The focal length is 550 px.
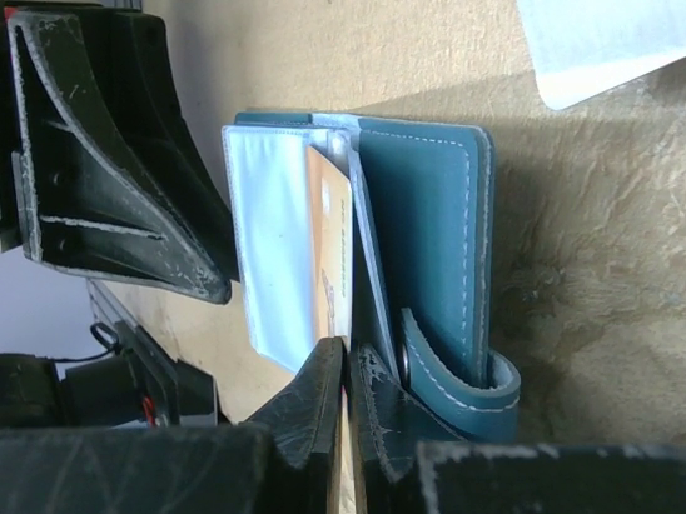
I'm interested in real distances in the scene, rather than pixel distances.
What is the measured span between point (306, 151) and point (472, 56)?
5.2cm

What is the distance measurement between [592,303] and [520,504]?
8.4 cm

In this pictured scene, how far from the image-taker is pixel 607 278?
0.101m

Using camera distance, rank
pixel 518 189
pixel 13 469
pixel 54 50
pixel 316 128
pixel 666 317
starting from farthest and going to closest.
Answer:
1. pixel 54 50
2. pixel 316 128
3. pixel 518 189
4. pixel 666 317
5. pixel 13 469

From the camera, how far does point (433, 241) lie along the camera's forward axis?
11.2 cm

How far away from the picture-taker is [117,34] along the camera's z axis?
226 millimetres

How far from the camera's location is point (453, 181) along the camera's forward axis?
0.343 ft

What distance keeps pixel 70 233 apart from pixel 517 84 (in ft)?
0.647

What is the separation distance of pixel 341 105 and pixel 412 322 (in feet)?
0.252

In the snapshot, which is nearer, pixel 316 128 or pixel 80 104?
pixel 316 128

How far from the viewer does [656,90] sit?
8.6 cm

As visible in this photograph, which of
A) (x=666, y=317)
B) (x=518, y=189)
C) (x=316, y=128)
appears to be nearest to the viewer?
(x=666, y=317)

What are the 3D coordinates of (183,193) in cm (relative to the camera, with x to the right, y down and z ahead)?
(-6.8, -2.7, 23.3)

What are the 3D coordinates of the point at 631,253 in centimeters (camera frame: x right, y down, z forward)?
(5.2, -0.1, 9.5)

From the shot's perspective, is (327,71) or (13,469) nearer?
(13,469)

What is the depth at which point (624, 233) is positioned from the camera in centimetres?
9.6

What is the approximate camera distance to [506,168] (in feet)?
0.379

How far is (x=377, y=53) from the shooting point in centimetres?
14.4

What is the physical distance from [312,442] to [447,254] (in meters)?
0.049

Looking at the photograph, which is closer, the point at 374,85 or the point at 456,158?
the point at 456,158

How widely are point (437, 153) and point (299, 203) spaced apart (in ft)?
0.206

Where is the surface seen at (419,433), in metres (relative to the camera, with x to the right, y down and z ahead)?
(0.012, 0.028, 0.086)

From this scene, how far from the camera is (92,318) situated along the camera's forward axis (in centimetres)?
76.7
